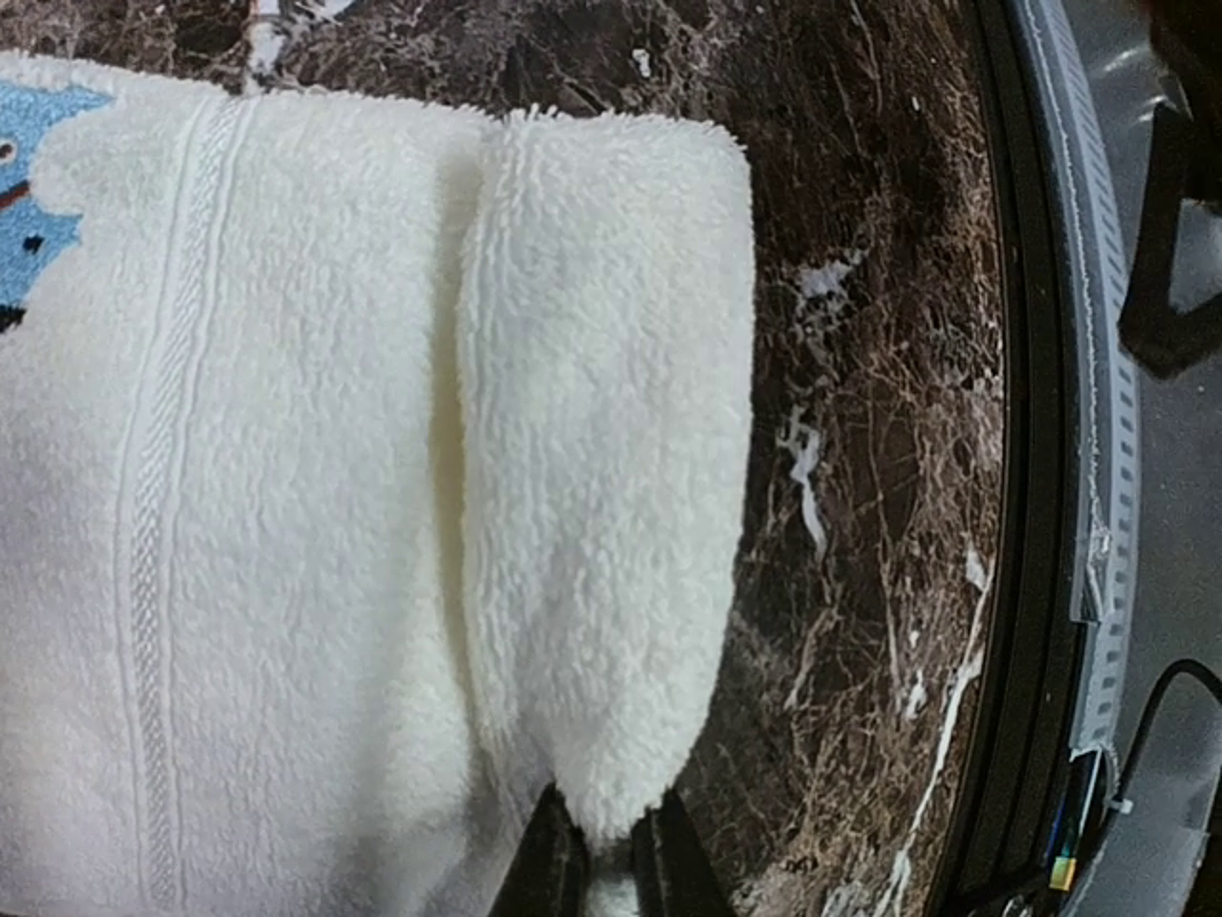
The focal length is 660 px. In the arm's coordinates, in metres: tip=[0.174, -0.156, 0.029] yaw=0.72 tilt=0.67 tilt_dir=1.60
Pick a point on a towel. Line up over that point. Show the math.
Towel: pixel (375, 411)
Going straight down, the gripper lands at: (560, 766)
Gap right in the picture ≈ -0.033 m
Gap up in the picture ≈ 0.059 m
Picture right, in the arm's axes = (cos(yaw), sin(yaw)) = (cos(0.72), sin(0.72)) = (0.752, 0.659)
Picture up, in the arm's axes = (-sin(yaw), cos(yaw)) = (-0.659, 0.752)
Move = gap right × picture right + gap up × picture up = -0.033 × (0.752, 0.659) + 0.059 × (-0.659, 0.752) = (-0.064, 0.023) m
New position = tip + move = (0.174, -0.156) + (-0.064, 0.023) = (0.110, -0.133) m
Distance to move = √((-0.064)² + 0.023²) = 0.068 m
Lined up before the move (within 0.02 m)? 0.068 ≥ 0.02, so no
